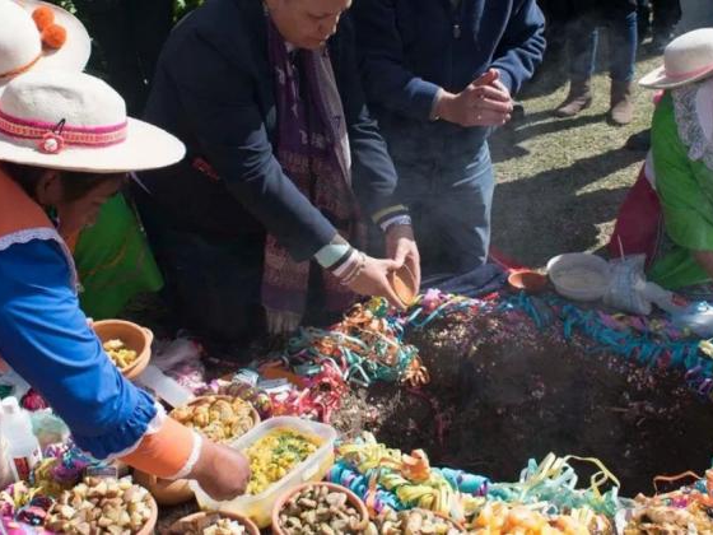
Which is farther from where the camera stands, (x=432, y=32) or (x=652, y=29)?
(x=652, y=29)

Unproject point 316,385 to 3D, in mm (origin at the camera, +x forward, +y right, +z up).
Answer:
(3365, -144, -423)

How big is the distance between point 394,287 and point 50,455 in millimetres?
1296

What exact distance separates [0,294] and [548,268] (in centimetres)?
260

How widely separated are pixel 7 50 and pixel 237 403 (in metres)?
1.34

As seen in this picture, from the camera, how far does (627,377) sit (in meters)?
3.49

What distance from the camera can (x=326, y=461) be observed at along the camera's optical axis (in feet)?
9.29

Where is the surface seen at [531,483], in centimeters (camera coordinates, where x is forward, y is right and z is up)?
(282, 52, -65)

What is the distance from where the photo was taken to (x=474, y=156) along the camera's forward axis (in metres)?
4.08

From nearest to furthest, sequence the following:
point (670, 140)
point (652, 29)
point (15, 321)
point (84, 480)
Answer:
point (15, 321), point (84, 480), point (670, 140), point (652, 29)

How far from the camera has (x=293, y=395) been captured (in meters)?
3.27

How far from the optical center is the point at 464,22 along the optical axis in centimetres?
372

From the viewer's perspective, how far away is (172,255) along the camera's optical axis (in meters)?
3.60

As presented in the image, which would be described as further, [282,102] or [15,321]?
[282,102]

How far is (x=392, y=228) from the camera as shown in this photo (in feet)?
11.6

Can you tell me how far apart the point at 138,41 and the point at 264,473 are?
8.79 feet

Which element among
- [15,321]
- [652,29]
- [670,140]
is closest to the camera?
[15,321]

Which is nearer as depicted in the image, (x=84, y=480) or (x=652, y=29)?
(x=84, y=480)

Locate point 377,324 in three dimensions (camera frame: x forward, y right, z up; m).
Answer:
(3.60, 0.08, -0.22)

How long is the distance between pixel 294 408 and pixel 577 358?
44.6 inches

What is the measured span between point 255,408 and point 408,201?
1.41 meters

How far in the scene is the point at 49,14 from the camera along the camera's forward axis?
327cm

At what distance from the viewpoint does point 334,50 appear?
132 inches
